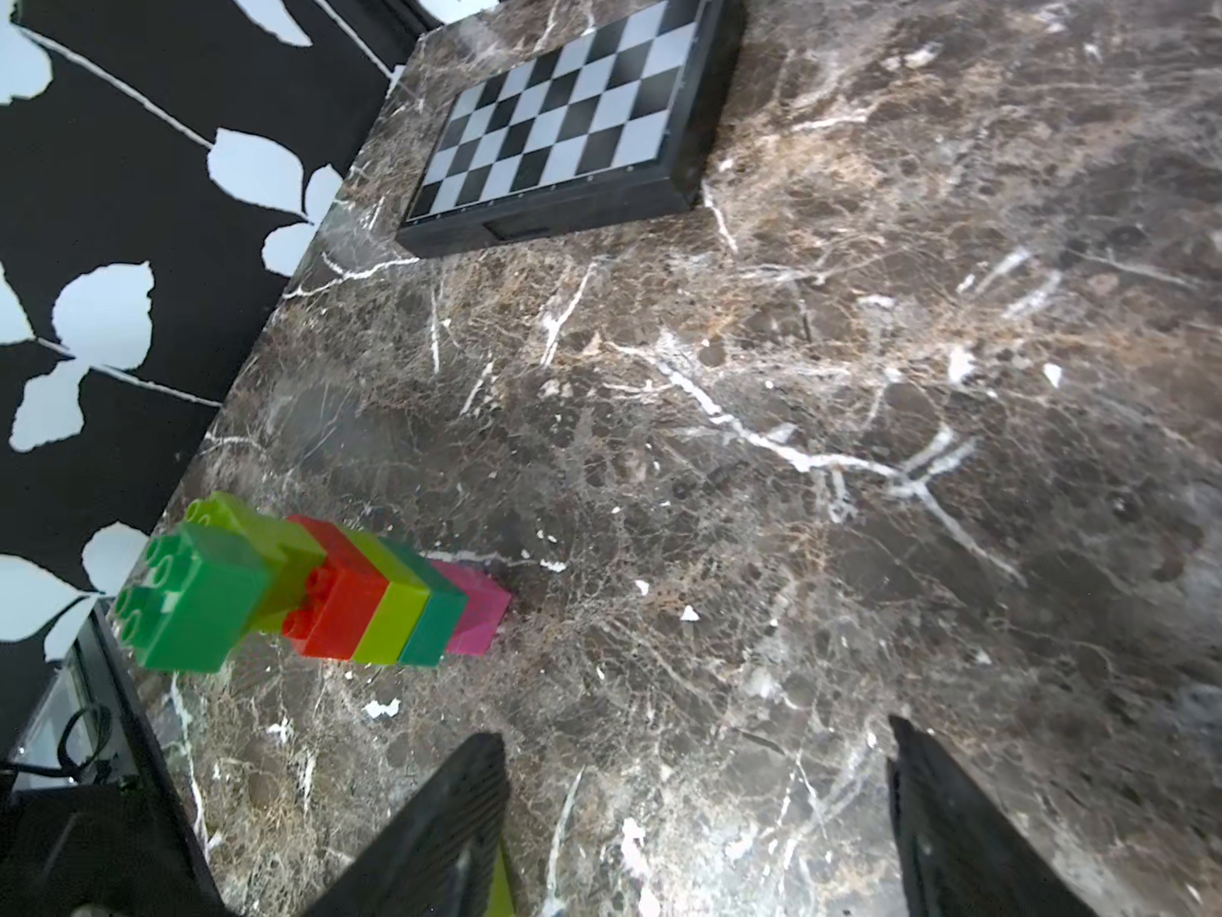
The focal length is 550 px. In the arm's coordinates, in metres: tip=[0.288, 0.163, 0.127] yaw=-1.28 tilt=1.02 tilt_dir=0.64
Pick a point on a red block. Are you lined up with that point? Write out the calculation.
Red block: pixel (319, 592)
Where the gripper would land if lowered vertically: (863, 747)
Offset right in the image ≈ -0.173 m
Offset up in the image ≈ 0.047 m
Image right, in the arm's axes = (cos(yaw), sin(yaw)) = (cos(-1.28), sin(-1.28)) = (0.287, -0.958)
Image up, in the arm's axes = (-sin(yaw), cos(yaw)) = (0.958, 0.287)
Move = offset right × image right + offset up × image up = -0.173 × (0.287, -0.958) + 0.047 × (0.958, 0.287) = (-0.005, 0.179) m
Target = tip + move = (0.288, 0.163) + (-0.005, 0.179) = (0.283, 0.342) m
Distance to move = √((-0.005)² + 0.179²) = 0.179 m
Lined up (within 0.02 m)? 0.179 ≥ 0.02, so no
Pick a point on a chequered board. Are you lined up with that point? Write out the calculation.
Chequered board: pixel (568, 112)
Where the gripper would land if lowered vertically: (863, 747)
Offset right in the image ≈ -0.143 m
Offset up in the image ≈ 0.357 m
Image right, in the arm's axes = (cos(yaw), sin(yaw)) = (cos(-1.28), sin(-1.28)) = (0.287, -0.958)
Image up, in the arm's axes = (-sin(yaw), cos(yaw)) = (0.958, 0.287)
Move = offset right × image right + offset up × image up = -0.143 × (0.287, -0.958) + 0.357 × (0.958, 0.287) = (0.301, 0.239) m
Target = tip + move = (0.288, 0.163) + (0.301, 0.239) = (0.589, 0.402) m
Distance to move = √(0.301² + 0.239²) = 0.384 m
Lined up (within 0.02 m)? 0.384 ≥ 0.02, so no
